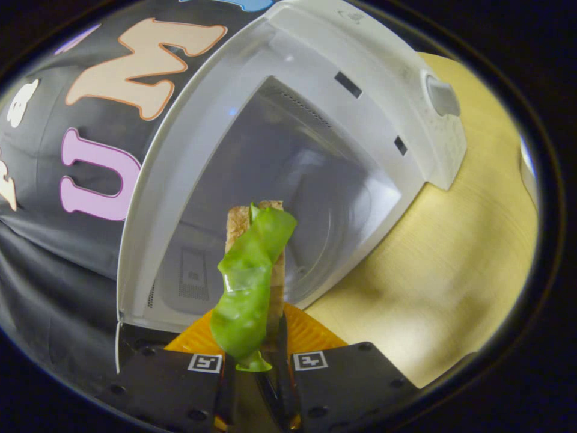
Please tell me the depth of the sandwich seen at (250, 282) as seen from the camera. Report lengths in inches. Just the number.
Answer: 3.6
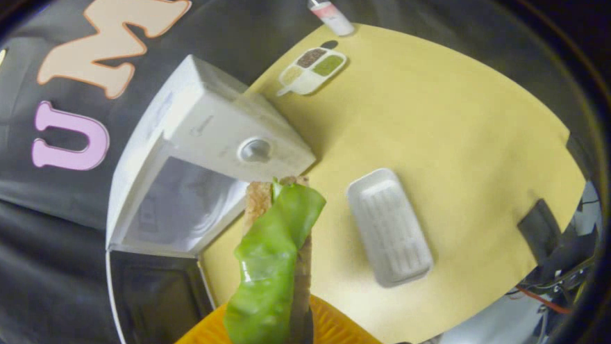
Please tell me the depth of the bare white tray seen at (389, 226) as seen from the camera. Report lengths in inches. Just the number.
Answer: 10.7
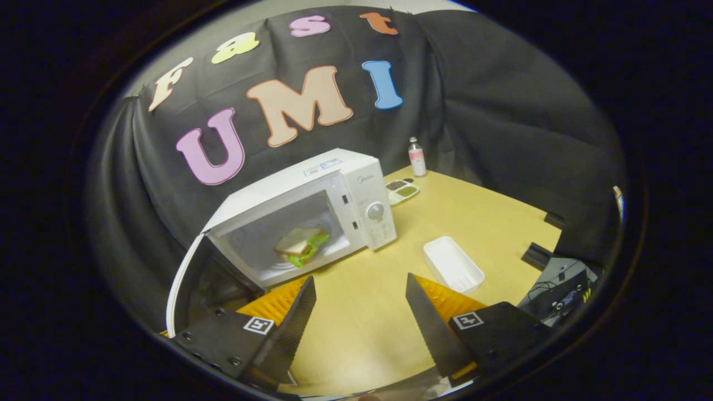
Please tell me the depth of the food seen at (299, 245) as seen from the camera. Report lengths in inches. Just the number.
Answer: 17.0
